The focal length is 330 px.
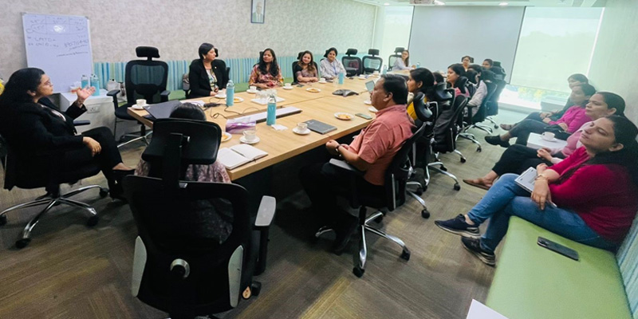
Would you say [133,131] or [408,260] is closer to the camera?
[408,260]

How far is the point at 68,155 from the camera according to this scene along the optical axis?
2.22 metres

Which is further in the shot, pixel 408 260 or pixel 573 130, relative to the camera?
pixel 573 130

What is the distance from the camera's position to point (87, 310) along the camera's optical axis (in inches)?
65.8

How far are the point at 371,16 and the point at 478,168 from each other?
6.99 metres

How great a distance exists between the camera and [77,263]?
1.98 metres

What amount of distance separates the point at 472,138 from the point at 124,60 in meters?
4.95

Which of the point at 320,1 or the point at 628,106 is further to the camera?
the point at 320,1

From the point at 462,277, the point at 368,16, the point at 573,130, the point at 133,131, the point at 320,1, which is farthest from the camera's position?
the point at 368,16

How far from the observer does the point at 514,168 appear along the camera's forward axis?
121 inches

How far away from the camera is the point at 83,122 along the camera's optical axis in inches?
110

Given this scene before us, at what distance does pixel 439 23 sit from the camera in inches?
345

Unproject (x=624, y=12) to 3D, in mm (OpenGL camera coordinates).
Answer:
(3464, 1667, -3734)

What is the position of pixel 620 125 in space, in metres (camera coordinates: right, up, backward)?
(1.65, 0.19, -1.80)

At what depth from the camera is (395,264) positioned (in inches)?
86.5

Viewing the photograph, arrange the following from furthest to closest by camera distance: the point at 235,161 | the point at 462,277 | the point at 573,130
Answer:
1. the point at 573,130
2. the point at 462,277
3. the point at 235,161

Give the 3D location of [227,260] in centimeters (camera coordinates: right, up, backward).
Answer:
(-34, -38, -123)

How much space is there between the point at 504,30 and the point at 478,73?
3.72 meters

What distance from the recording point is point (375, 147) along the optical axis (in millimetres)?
1918

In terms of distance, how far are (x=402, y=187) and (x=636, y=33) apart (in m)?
2.67

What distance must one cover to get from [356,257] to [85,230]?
6.17ft

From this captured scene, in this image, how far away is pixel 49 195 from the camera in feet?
8.32

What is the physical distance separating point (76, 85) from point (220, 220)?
3.82 m
